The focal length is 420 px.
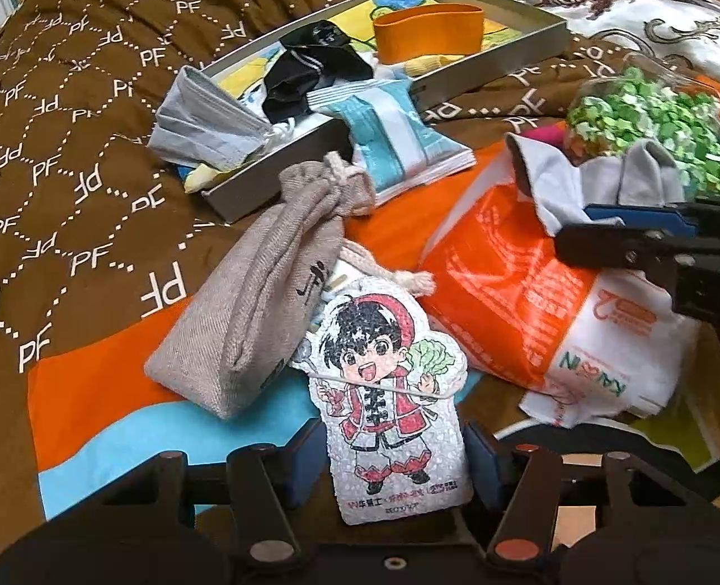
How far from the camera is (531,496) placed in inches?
2.74

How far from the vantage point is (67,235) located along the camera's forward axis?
11.05 inches

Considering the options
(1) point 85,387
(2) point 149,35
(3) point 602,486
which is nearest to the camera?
(3) point 602,486

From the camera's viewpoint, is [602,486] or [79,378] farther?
[79,378]

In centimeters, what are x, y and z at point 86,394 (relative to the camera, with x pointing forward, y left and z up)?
(19.9, 15.9, -5.4)

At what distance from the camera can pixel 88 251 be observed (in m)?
0.265

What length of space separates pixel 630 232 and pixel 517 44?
10.46 inches

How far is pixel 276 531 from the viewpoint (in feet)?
0.202

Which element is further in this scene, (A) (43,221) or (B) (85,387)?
(A) (43,221)

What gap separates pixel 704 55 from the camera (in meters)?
0.246

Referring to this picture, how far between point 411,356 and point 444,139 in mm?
167

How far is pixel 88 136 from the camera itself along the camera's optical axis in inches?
13.00

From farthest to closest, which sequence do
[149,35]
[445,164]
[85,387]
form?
[149,35], [445,164], [85,387]

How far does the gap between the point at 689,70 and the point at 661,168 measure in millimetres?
202

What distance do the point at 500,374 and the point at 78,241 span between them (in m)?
0.312

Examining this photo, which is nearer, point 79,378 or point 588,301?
point 588,301

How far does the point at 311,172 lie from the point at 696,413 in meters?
0.240

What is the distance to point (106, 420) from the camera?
0.619ft

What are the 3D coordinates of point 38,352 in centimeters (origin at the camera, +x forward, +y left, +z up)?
(21.0, 21.0, -3.2)

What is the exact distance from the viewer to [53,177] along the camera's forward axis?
0.310 metres

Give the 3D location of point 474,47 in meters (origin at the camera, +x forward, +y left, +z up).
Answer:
(0.311, -0.094, 0.217)

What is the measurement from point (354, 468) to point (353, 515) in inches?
0.65

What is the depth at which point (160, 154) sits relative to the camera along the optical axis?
297mm
